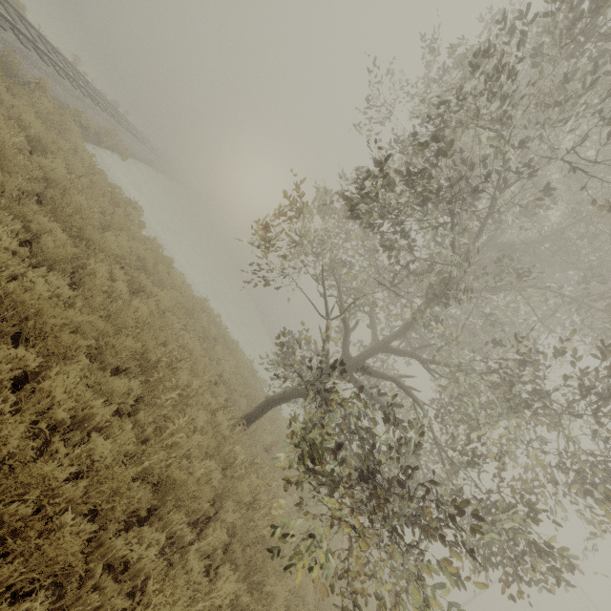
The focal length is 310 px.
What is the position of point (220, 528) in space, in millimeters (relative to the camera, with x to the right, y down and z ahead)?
(-1510, 3939, 5398)

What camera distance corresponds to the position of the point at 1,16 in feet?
30.7

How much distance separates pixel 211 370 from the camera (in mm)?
9586

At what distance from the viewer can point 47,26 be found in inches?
1016

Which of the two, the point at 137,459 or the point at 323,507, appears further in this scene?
the point at 323,507

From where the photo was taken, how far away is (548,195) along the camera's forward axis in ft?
19.2

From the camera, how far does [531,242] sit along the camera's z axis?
9.69m

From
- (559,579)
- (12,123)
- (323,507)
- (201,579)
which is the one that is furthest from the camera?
(323,507)

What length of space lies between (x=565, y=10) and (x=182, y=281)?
13.4 m

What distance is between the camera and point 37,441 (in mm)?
3350

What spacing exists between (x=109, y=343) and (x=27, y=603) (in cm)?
357

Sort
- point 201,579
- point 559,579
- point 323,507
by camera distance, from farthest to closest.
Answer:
point 323,507 > point 559,579 > point 201,579

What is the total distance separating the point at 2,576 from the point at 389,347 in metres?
8.63

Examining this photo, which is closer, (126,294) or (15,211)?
(15,211)

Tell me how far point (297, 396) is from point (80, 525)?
6.21 meters

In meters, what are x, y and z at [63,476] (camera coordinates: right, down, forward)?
(-2.48, 1.76, 3.13)

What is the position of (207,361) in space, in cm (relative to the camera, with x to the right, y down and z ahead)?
(-325, 186, 1016)

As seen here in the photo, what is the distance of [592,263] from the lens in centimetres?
852

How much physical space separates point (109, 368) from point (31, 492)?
269cm

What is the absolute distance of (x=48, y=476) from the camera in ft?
9.73

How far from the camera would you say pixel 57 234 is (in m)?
5.79

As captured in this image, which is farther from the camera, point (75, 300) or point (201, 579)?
point (75, 300)
